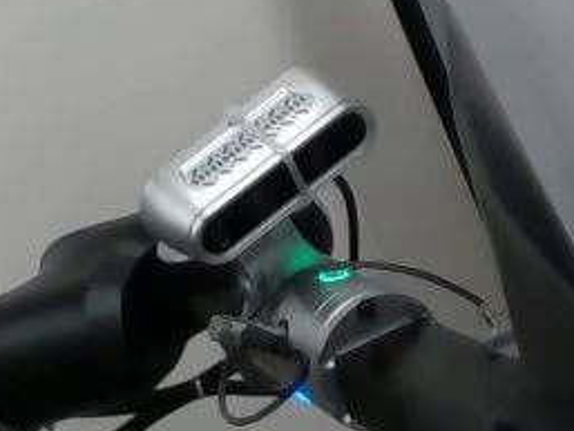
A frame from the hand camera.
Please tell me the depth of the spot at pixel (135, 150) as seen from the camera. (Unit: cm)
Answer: Maybe 106.1cm.
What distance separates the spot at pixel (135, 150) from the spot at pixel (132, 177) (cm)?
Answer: roughly 2.1cm
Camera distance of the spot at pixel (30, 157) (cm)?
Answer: The spot at pixel (30, 157) sits about 106.4cm away.
